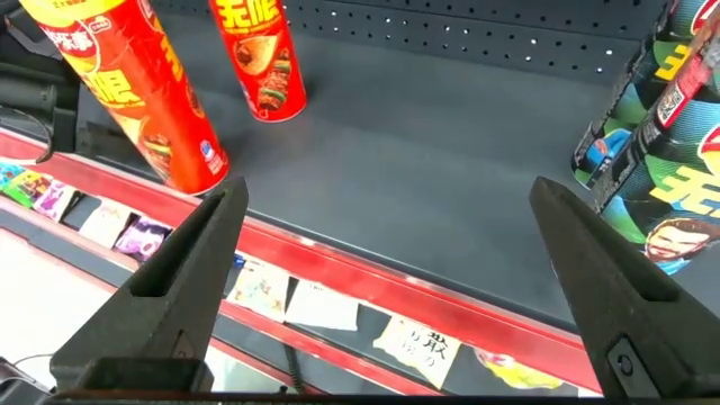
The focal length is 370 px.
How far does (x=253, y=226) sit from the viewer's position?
328mm

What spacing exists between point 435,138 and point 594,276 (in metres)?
0.291

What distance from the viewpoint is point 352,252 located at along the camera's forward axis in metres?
0.299

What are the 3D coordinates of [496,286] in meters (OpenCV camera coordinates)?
(0.101, 0.060, 0.271)

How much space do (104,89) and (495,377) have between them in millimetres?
645

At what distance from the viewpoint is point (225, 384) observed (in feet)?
3.574

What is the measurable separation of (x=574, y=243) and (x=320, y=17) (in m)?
0.478

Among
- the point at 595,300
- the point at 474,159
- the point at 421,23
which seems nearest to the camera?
the point at 595,300

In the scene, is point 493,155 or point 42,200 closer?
point 493,155

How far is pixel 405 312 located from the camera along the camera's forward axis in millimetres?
297

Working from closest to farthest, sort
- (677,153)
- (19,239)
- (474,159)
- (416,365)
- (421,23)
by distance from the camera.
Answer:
(677,153) < (474,159) < (421,23) < (416,365) < (19,239)

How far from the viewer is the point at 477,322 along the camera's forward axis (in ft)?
0.895

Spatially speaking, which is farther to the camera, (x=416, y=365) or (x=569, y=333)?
(x=416, y=365)

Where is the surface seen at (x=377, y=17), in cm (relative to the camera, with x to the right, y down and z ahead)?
(2.4, -23.0, 45.6)

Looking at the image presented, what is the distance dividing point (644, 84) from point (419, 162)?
0.571 ft

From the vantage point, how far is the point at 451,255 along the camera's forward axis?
289 millimetres

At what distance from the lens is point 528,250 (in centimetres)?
28.6

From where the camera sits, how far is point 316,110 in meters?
0.413

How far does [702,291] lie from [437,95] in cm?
28.3

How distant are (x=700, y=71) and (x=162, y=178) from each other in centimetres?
36.6

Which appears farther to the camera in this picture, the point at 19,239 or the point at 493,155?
the point at 19,239

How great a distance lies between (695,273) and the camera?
0.871 feet

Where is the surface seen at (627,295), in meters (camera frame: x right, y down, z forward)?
(0.058, 0.020, 0.080)
